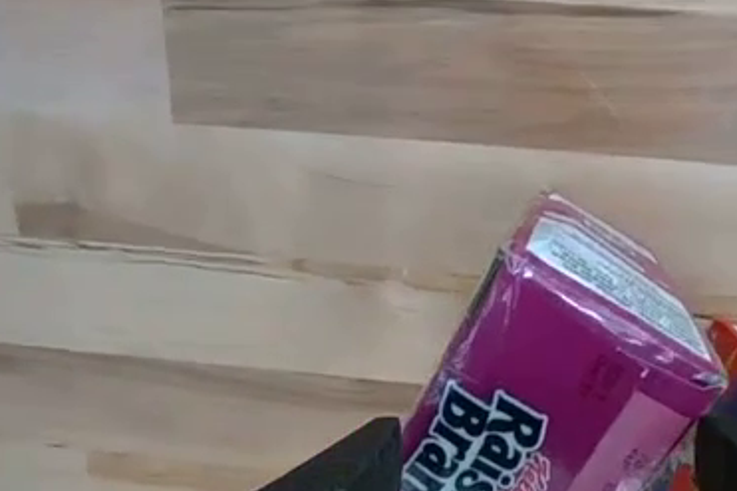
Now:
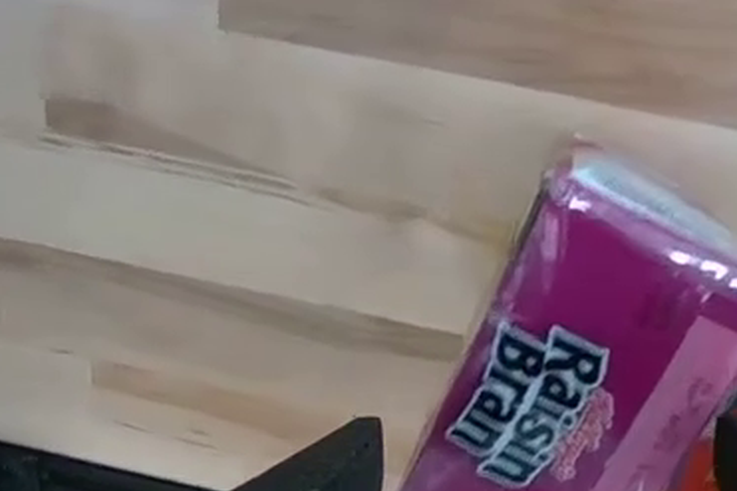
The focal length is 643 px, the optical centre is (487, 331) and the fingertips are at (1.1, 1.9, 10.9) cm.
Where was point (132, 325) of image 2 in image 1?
[121, 412]
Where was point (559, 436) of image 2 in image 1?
out of view
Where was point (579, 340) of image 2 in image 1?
[520, 405]
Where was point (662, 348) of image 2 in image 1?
[600, 418]
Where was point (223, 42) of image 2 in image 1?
[179, 134]
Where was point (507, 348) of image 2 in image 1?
[453, 406]
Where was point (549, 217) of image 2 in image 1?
[502, 285]
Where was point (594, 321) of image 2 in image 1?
[537, 387]
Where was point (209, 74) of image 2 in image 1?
[169, 165]
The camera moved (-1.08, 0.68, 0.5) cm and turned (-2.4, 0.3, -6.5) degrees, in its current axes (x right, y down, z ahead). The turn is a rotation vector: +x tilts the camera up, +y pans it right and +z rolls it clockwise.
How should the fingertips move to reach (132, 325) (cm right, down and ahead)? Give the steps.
Same point in image 1: (121, 412)
Lens distortion: small
With the camera's turn undone = (121, 412) rotated by (2.4, -0.3, 6.5) degrees = (112, 343)
Disparity in x = 112 − 132 = -20 px
Pixels from centre = 112 − 487 = -375 px
Depth = (focal length × move right − pixels from centre × move ahead) ÷ disparity = (643 × (-1.08) − (-375) × 0.5) ÷ (-20) = (-694.44 − (-187.5)) ÷ (-20) = -506.94 ÷ (-20) = 25.3 cm
Right of the camera = (x − centre x) × depth ÷ focal length = (132 − 487) × 25.3 ÷ 643 = -14.0 cm
Down from the camera = (y − centre y) × depth ÷ focal length = (325 − 331) × 25.3 ÷ 643 = -0.2 cm
From the fingertips = (right, down, depth) − fingertips = (-14.0, -0.2, 25.3) − (1.1, 1.9, 10.9) = (-15.1, -2.1, 14.4) cm
Is that point where the fingertips would close? no
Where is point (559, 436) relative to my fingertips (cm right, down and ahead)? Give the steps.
Same point in image 1: out of view, so can't triangulate
Depth by eye ≈ 12.7 cm
Right of the camera = (x − centre x) × depth ÷ focal length = (559 − 487) × 12.7 ÷ 643 = 1.4 cm
Down from the camera = (y − centre y) × depth ÷ focal length = (436 − 331) × 12.7 ÷ 643 = 2.1 cm
From the fingertips = (right, down, depth) − fingertips = (1.4, 2.1, 12.7) − (1.1, 1.9, 10.9) = (0.3, 0.2, 1.8) cm
Is that point where the fingertips would close? no
